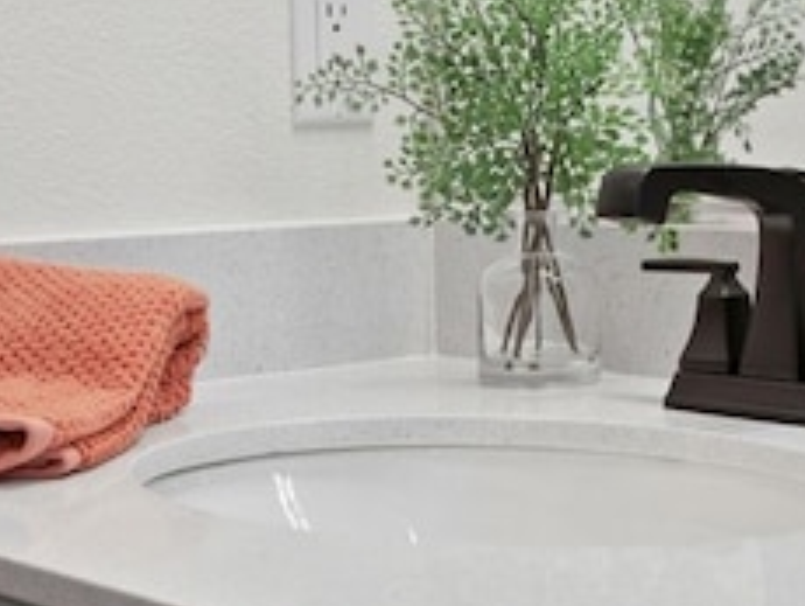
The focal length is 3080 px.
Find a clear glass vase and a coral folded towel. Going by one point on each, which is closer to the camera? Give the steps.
Clear glass vase: at (537, 313), depth ~ 172.6 cm
Coral folded towel: at (1, 376), depth ~ 156.2 cm
Compare the depths: 156.2 < 172.6
Closer: coral folded towel
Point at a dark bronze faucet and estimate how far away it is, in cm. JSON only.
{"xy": [782, 306], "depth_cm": 158.4}
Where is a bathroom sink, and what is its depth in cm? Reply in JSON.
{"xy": [509, 481], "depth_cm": 161.6}
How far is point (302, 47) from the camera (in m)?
1.825
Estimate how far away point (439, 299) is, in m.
1.892
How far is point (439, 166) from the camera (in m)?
1.714
